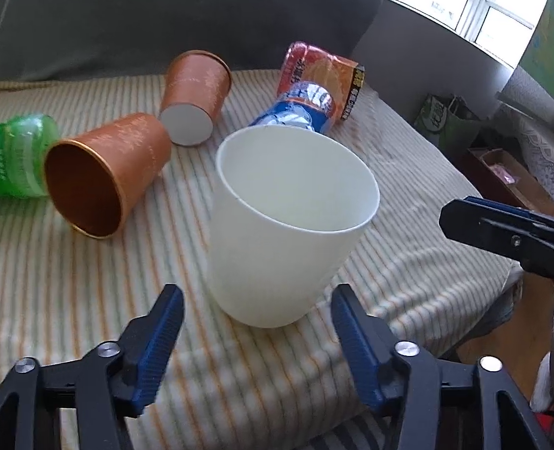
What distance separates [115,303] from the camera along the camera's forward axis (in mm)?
158

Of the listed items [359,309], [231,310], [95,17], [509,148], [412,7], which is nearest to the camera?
[359,309]

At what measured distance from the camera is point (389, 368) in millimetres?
73

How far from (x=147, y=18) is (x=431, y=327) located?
1.645ft

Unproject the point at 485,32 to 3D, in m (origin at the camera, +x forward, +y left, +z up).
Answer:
(1.303, -1.372, 1.200)

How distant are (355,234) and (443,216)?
45 mm

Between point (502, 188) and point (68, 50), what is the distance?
0.899 metres

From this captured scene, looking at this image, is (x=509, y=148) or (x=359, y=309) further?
(x=509, y=148)

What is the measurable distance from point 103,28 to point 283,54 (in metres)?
0.304

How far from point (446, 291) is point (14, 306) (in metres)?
0.320

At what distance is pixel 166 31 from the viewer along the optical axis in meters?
0.363

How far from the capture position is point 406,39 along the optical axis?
1.709 ft

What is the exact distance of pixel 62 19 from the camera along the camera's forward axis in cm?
27.0

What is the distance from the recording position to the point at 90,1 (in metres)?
0.272

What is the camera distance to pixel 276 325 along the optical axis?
0.172 meters

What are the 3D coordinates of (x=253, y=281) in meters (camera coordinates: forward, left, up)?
(0.136, 0.011, -0.026)

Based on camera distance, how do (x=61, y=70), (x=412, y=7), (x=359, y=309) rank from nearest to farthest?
(x=359, y=309), (x=61, y=70), (x=412, y=7)

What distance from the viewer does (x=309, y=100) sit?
0.259 m

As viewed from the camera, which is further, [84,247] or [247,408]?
[84,247]

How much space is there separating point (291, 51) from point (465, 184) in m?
0.280

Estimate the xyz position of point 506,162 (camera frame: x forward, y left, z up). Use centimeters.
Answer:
(67.1, -66.4, 16.9)

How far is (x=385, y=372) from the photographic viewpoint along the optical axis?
72 millimetres
